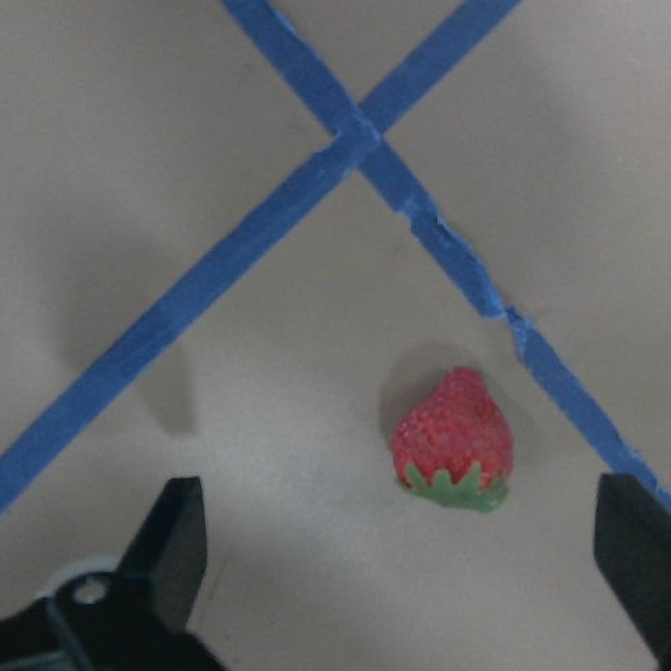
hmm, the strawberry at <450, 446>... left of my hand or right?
Right

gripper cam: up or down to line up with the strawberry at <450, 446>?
Up

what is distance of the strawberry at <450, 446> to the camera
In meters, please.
0.161 meters

